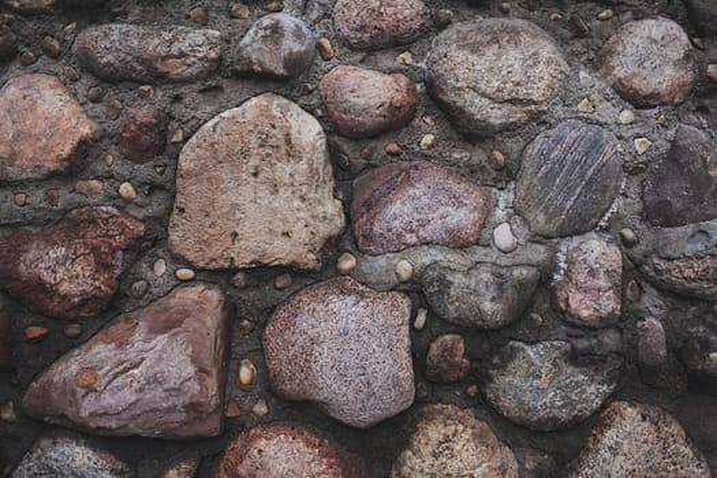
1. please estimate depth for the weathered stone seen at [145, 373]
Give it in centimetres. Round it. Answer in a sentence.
In this image, the depth of the weathered stone seen at [145, 373] is roughly 204 centimetres.
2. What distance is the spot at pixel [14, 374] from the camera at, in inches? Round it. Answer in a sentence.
The spot at pixel [14, 374] is at a depth of 84 inches.
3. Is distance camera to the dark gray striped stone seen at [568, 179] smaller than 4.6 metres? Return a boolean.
True
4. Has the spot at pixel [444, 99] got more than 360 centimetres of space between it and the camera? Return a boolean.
False
